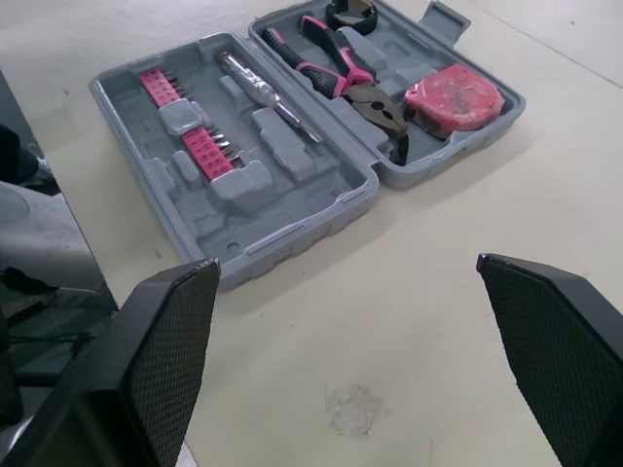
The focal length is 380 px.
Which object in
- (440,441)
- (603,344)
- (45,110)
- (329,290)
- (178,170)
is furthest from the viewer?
(45,110)

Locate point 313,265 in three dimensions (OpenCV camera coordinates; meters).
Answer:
(-0.001, 0.017, 0.218)

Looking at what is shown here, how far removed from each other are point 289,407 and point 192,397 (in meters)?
0.111

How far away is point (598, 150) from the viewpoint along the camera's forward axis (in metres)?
0.265

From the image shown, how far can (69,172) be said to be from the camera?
258 mm

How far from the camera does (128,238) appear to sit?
228 millimetres

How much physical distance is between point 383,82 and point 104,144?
8.19 inches

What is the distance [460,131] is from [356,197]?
0.091 meters

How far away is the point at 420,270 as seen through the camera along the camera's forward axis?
0.215 meters

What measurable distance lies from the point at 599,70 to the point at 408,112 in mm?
185

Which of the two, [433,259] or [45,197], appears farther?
[45,197]

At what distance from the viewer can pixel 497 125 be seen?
9.81 inches

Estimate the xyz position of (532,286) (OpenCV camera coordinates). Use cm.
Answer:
(4.4, 1.1, 7.8)

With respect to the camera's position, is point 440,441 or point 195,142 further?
point 195,142

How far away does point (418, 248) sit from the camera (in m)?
0.223

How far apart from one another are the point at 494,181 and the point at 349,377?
0.518 ft

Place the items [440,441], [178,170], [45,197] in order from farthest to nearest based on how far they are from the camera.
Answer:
[45,197] → [178,170] → [440,441]

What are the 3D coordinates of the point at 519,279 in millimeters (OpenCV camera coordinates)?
(44, 10, 84)

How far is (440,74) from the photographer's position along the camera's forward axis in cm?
28.0

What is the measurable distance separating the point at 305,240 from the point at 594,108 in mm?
252

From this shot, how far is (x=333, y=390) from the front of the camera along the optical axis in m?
0.182

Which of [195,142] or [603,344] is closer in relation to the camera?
[603,344]

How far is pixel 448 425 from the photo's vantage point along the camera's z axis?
0.571ft
